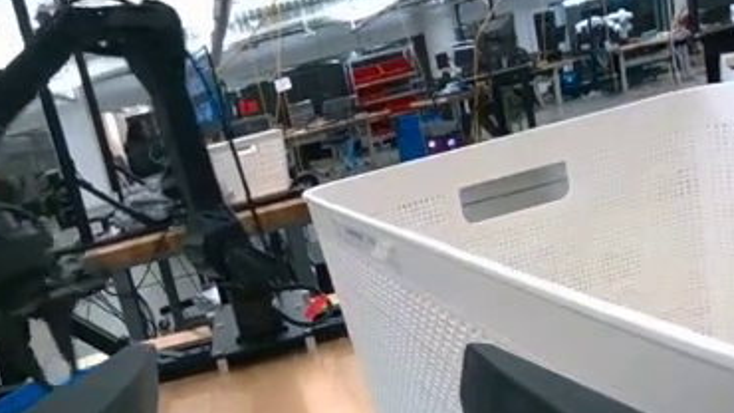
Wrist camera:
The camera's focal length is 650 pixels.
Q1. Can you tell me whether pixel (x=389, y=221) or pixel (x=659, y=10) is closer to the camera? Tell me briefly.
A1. Out of pixel (x=389, y=221) and pixel (x=659, y=10), closest to the camera is pixel (x=389, y=221).

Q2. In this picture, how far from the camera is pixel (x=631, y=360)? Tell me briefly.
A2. The z-distance from the camera to pixel (x=631, y=360) is 12.5 cm.

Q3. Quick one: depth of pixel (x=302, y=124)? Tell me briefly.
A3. From the viewpoint of this photo, pixel (x=302, y=124) is 521.4 cm away.

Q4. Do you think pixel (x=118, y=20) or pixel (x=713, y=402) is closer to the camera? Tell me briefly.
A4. Of pixel (x=713, y=402) and pixel (x=118, y=20), the one nearer the lens is pixel (x=713, y=402).

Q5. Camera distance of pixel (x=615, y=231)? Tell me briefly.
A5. Pixel (x=615, y=231) is at a depth of 48.2 cm.

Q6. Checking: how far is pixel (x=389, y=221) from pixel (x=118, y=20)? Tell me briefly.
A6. The Euclidean distance from pixel (x=389, y=221) to pixel (x=118, y=20) measures 40.7 cm.

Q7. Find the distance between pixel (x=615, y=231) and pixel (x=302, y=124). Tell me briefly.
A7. A string stretched from pixel (x=615, y=231) to pixel (x=302, y=124) would measure 483.0 cm.

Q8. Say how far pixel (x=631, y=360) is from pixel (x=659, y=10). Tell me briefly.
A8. The distance of pixel (x=631, y=360) from pixel (x=659, y=10) is about 616.8 cm.

